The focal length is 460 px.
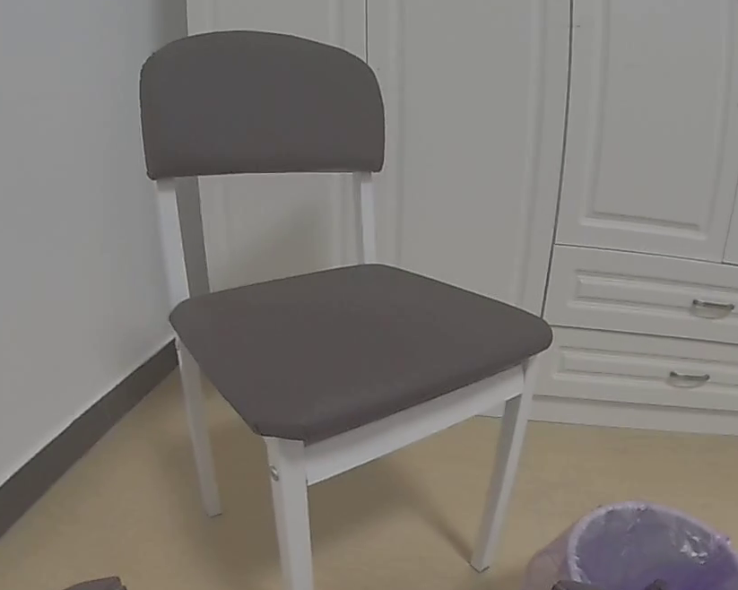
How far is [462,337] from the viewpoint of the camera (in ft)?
1.651

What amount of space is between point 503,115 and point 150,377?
1098mm

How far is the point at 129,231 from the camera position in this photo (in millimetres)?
1095

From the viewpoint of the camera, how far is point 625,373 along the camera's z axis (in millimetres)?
1028

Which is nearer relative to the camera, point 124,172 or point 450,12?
point 450,12

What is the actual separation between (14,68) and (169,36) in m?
0.589

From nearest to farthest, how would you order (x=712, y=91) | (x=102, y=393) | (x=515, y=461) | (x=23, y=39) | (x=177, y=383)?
(x=515, y=461)
(x=23, y=39)
(x=712, y=91)
(x=102, y=393)
(x=177, y=383)

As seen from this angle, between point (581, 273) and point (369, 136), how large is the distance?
1.787 feet

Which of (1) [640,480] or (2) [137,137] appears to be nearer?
(1) [640,480]

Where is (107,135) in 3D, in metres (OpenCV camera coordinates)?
(-0.606, -0.392, 0.984)

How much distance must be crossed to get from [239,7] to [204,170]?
1.748ft

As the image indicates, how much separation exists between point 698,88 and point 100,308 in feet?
4.559

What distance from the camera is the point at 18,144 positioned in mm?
725

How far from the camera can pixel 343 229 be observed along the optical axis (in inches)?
40.36

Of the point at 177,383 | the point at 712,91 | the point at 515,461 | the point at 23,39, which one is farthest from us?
the point at 177,383

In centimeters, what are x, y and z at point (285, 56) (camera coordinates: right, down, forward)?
(-11.7, -35.5, 64.9)

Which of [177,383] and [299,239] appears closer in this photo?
[299,239]

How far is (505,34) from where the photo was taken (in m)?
0.852

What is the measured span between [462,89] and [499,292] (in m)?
0.433

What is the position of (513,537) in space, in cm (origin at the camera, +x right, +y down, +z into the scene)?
(26.8, 42.8, 75.0)

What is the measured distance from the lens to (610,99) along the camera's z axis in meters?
0.858

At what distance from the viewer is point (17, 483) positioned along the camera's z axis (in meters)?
0.707

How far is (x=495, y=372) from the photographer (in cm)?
48.5
